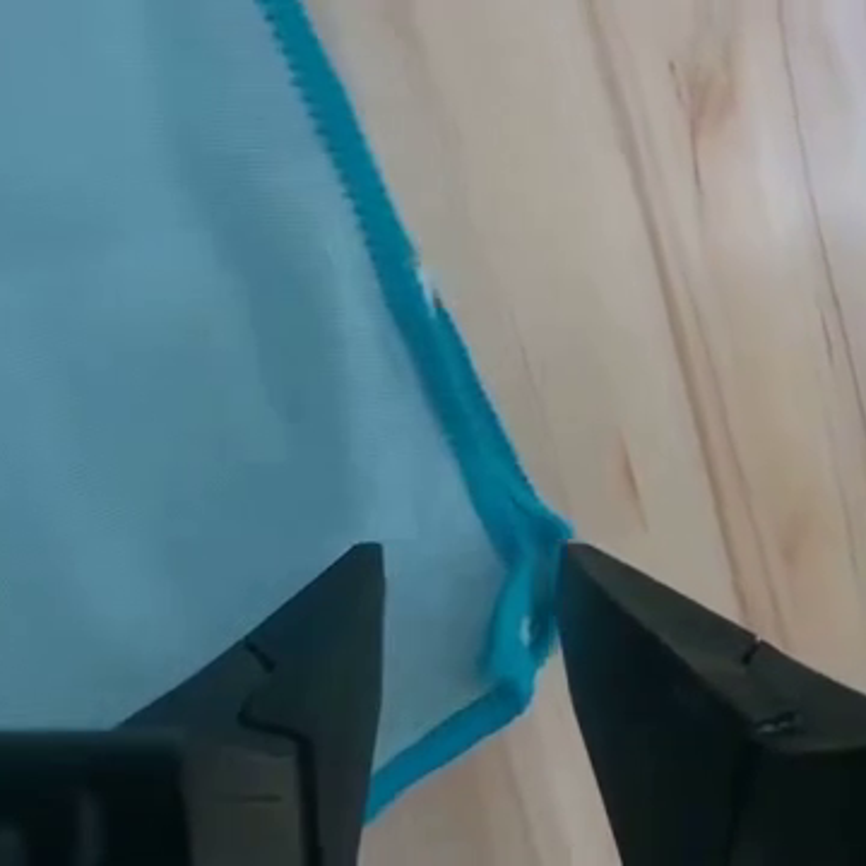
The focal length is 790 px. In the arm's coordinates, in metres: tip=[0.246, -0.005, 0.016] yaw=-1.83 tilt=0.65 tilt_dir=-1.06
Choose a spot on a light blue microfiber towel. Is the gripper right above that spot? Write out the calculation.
Light blue microfiber towel: pixel (49, 376)
Spot straight below the gripper: (361, 553)
Error right in the picture ≈ -0.053 m
Error up in the picture ≈ 0.028 m
Picture right, in the arm's axes = (cos(yaw), sin(yaw)) = (cos(-1.83), sin(-1.83)) = (-0.256, -0.967)
Picture up, in the arm's axes = (-sin(yaw), cos(yaw)) = (0.967, -0.256)
Move = error right × picture right + error up × picture up = -0.053 × (-0.256, -0.967) + 0.028 × (0.967, -0.256) = (0.041, 0.044) m
New position = tip + move = (0.246, -0.005) + (0.041, 0.044) = (0.287, 0.039) m
Distance to move = √(0.041² + 0.044²) = 0.060 m
Lined up (within 0.02 m)? 0.060 ≥ 0.02, so no
